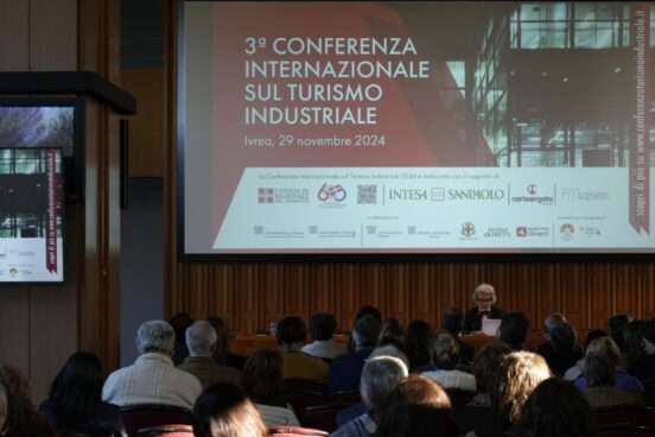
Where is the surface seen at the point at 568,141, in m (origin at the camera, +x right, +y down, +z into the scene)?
(2.51, -0.80, 13.56)

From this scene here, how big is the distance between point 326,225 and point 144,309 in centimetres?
271

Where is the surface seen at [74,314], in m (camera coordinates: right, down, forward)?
(-1.50, 0.57, 7.98)

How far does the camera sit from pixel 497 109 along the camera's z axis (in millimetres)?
13742

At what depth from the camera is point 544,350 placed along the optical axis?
8718mm

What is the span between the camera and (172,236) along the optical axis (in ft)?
48.5

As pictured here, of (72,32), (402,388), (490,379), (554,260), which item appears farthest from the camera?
(554,260)

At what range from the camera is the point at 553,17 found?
13.8m

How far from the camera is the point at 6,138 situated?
789cm

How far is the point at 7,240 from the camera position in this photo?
7622 mm

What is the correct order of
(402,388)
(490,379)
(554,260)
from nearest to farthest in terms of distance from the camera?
1. (402,388)
2. (490,379)
3. (554,260)

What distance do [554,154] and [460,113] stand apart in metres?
1.07

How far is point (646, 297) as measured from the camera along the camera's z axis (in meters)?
14.3

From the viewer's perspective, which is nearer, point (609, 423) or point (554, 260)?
point (609, 423)

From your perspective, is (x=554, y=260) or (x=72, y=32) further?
(x=554, y=260)

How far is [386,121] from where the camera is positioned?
13.6 meters

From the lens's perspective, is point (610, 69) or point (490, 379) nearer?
point (490, 379)

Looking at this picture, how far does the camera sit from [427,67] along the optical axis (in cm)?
1368

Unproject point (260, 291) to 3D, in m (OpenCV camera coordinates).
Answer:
(-0.74, 0.81, 14.66)

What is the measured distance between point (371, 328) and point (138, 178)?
22.7 ft

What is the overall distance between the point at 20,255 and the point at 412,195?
6436mm

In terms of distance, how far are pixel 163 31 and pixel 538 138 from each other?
4322 mm

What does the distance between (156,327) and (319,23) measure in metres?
7.48
